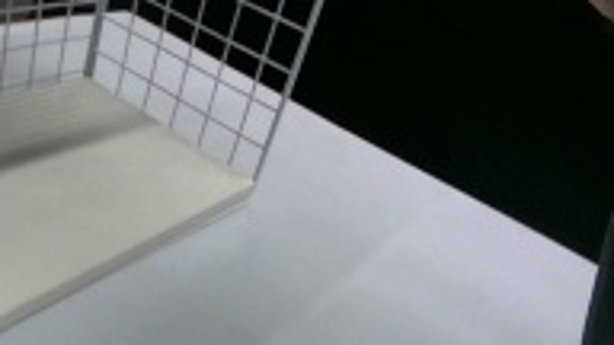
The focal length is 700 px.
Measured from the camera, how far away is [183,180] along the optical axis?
0.416 m

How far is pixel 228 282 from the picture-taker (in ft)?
1.211

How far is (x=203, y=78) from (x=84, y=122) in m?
0.166

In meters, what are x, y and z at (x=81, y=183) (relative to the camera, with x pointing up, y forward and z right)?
(-0.006, 0.373, -0.125)

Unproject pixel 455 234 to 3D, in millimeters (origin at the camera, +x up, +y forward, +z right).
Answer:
(-44, 508, 101)

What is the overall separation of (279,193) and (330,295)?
10.0 centimetres

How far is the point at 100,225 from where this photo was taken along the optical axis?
0.349m

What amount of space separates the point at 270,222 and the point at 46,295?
169 mm

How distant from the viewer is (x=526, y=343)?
16.64 inches

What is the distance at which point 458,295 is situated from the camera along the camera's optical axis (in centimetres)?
44.1

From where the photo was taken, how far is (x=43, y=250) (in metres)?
0.316

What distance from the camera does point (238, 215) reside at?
0.428 metres

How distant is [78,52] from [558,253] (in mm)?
388

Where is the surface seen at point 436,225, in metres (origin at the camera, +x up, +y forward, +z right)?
(-0.038, 0.511, 0.089)

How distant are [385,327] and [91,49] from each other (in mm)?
276

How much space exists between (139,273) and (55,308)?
54mm

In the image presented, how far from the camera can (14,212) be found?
33.2 cm

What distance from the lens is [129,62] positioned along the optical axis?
1.811 ft
